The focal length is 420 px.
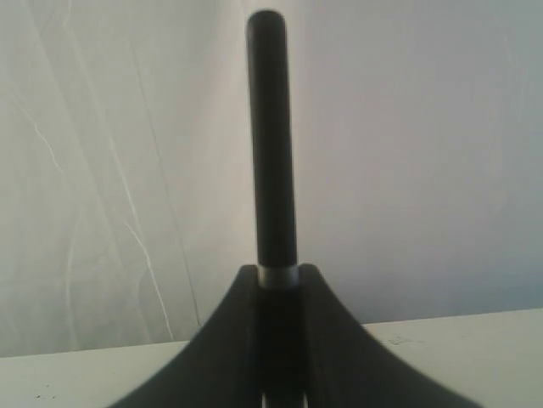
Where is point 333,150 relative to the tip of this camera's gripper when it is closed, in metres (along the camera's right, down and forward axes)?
(0.075, -0.076, 0.386)

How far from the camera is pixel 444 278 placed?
1.727ft

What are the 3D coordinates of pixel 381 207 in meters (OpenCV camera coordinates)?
(0.136, 0.027, 0.515)

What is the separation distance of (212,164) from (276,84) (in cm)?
46.6

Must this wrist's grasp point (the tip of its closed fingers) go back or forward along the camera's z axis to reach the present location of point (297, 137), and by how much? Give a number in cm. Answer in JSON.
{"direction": "forward", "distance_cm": 39.0}

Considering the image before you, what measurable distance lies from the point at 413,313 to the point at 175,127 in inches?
15.44

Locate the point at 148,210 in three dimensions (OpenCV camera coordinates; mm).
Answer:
(-170, 34, 587)

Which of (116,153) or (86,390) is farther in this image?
(116,153)

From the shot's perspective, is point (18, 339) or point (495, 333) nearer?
point (495, 333)

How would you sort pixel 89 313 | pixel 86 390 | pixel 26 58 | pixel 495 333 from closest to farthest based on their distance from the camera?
pixel 495 333, pixel 86 390, pixel 26 58, pixel 89 313

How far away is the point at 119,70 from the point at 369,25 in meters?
0.31

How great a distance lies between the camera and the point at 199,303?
613 millimetres

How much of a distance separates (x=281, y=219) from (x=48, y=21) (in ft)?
1.86

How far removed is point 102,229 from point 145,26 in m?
0.29

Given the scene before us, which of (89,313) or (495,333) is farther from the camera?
(89,313)

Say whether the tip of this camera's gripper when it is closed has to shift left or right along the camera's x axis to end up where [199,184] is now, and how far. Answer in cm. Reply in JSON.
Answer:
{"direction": "left", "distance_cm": 9.7}

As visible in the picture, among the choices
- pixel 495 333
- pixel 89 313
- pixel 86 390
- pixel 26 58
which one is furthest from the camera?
pixel 89 313

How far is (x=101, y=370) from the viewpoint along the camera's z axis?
1.675 feet

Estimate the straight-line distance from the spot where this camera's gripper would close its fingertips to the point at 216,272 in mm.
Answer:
488

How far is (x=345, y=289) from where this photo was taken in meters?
0.56

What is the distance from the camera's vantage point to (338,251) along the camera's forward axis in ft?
1.78

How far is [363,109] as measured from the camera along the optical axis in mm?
485

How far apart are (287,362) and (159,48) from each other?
492mm

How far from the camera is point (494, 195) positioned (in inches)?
19.25

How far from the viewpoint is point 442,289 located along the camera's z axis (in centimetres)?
53.0

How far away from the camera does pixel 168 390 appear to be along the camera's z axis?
0.210ft

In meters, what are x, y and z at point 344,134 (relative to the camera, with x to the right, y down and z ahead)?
(0.088, -0.061, 0.498)
